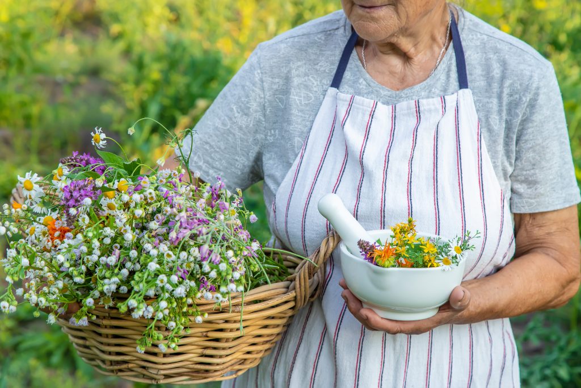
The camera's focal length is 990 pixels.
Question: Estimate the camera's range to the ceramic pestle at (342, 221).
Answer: 124.4 cm

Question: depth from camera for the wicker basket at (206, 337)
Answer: 120.3 cm

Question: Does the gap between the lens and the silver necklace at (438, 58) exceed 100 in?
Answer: no

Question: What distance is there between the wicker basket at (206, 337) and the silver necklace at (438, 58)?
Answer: 52.4 cm

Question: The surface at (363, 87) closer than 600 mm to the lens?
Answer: no

